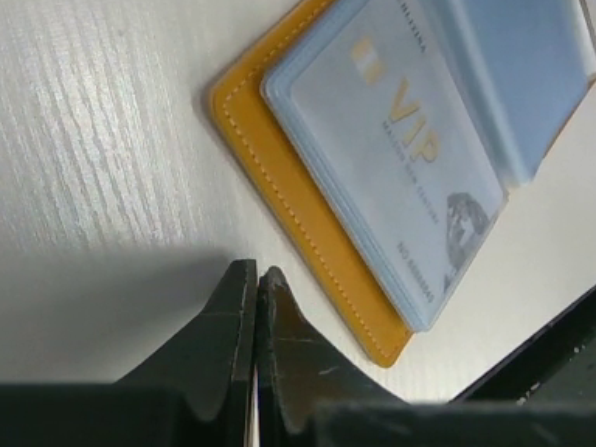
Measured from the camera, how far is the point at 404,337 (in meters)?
0.19

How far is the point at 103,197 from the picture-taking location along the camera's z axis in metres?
0.12

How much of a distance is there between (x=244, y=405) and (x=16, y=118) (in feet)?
0.24

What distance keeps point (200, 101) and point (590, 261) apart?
0.22 m

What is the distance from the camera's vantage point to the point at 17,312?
117mm

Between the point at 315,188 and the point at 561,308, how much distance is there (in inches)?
6.25

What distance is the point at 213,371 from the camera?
83 mm

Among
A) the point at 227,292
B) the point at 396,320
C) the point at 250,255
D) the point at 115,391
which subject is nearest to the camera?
the point at 115,391

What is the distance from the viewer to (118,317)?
131 millimetres

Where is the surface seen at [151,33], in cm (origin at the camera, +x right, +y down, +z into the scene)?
(-3.1, -4.1, 12.7)

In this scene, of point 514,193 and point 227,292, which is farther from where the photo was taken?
point 514,193

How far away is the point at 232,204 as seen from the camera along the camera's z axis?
0.15 meters

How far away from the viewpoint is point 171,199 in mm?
136

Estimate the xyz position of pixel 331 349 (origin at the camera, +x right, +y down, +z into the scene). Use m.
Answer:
(0.005, 0.019, 0.094)

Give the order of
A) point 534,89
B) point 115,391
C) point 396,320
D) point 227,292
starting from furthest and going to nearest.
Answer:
point 534,89 > point 396,320 > point 227,292 > point 115,391

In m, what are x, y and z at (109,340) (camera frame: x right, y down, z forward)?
(-0.041, 0.026, 0.130)

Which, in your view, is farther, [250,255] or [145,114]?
[250,255]

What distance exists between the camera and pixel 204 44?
0.14 meters

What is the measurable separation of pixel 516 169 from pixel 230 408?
171mm

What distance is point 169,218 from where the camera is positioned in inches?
5.37

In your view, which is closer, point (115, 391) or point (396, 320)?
point (115, 391)

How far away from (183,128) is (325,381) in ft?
0.25
